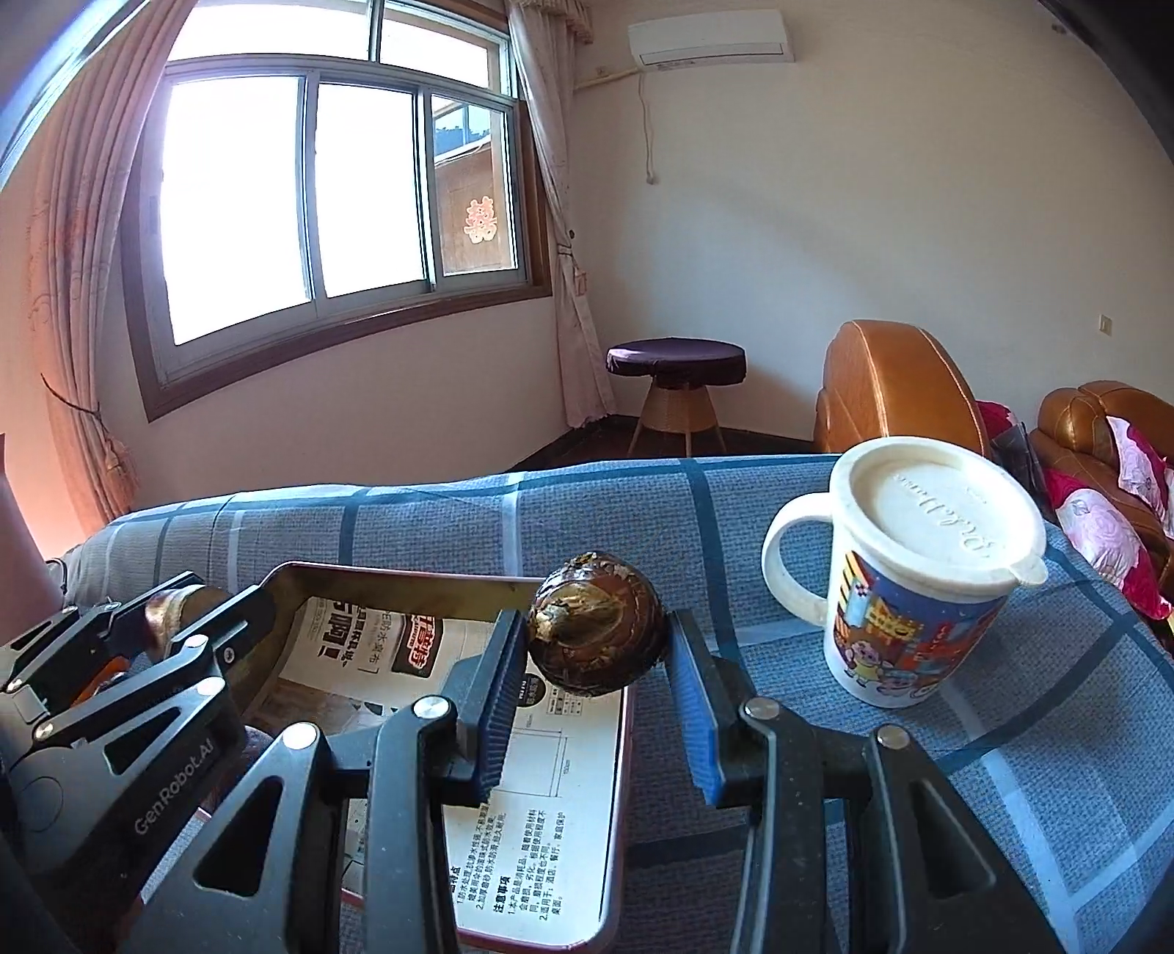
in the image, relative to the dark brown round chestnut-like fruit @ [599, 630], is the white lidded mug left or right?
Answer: right
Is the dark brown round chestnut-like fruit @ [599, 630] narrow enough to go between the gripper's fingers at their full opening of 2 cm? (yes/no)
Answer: no
